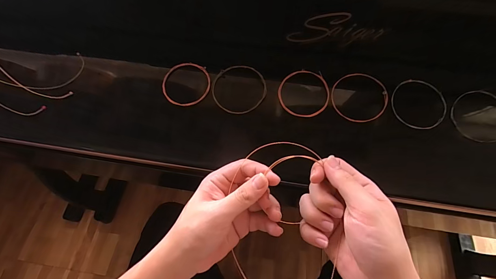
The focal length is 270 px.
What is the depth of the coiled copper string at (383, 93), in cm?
37.4
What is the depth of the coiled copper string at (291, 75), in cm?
38.1
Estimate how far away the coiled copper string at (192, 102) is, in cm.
39.1
